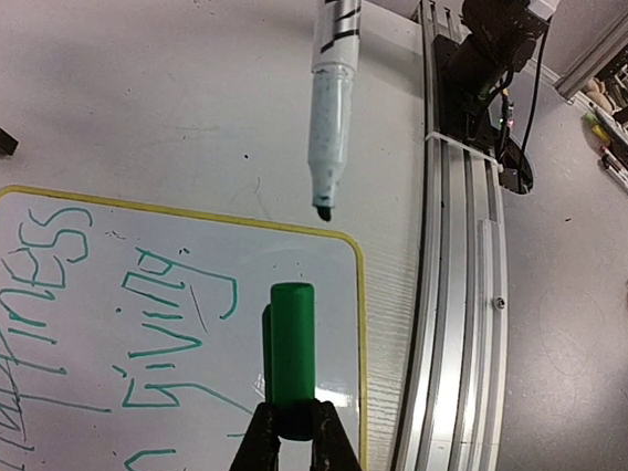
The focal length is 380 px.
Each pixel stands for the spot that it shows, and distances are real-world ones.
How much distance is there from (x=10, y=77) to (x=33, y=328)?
0.251 m

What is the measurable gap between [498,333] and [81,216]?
348 millimetres

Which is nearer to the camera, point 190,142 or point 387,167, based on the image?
point 190,142

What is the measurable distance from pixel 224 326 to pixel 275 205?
0.103 meters

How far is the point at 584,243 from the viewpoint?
1.282 feet

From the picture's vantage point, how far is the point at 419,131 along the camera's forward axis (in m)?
0.384

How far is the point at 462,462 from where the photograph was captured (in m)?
0.238

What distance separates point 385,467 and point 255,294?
0.515 ft

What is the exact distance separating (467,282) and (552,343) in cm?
12.1

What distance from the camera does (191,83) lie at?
0.319m

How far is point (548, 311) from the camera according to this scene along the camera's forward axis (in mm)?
325

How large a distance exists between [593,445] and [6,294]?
542 millimetres

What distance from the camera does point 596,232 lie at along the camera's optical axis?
0.411 metres

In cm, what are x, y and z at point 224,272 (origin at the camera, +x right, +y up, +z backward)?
(-6.2, -2.6, -25.7)

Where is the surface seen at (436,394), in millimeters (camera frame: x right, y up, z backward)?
(93, -120, -257)

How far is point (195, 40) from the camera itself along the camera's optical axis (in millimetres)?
344

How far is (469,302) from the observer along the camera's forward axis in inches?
11.80

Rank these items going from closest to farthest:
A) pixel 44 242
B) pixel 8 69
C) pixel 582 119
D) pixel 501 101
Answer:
pixel 44 242 → pixel 8 69 → pixel 501 101 → pixel 582 119

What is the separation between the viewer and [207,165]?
0.947 ft

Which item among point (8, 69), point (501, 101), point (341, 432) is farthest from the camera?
point (501, 101)

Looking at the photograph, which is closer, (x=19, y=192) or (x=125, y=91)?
(x=19, y=192)

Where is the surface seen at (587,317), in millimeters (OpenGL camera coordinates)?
(309, -95, -342)

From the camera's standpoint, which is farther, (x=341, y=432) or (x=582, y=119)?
(x=582, y=119)
